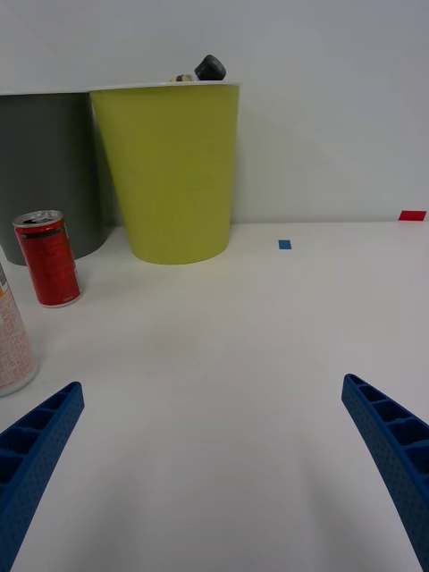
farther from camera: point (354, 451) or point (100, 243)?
point (100, 243)
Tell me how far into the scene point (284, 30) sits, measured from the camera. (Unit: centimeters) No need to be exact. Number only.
51
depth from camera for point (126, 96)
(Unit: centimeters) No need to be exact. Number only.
39
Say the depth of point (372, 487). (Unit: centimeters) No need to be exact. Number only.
22
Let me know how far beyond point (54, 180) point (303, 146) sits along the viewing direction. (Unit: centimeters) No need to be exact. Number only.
12
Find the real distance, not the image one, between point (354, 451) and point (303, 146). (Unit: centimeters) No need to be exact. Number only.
50
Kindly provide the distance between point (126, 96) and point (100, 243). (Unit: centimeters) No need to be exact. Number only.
26
